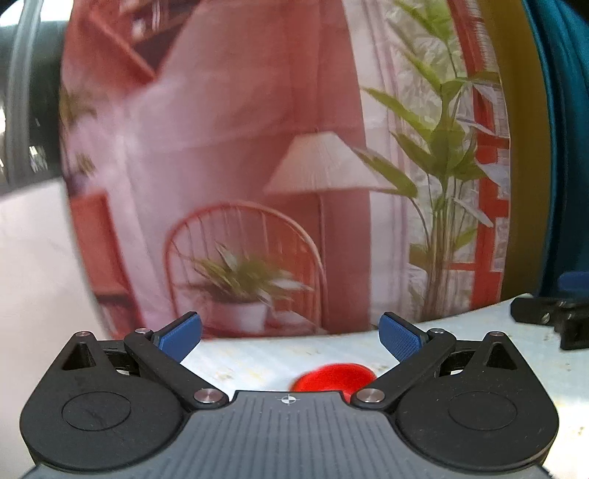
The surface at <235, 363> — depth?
53.0 centimetres
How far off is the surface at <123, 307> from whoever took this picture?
73.8 centimetres
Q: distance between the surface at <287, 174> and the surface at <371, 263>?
27.4 centimetres
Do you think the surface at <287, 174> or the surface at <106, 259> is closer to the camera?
the surface at <287, 174>
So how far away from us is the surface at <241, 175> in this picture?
59.2 centimetres
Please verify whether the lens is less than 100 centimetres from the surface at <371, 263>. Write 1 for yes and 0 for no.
1
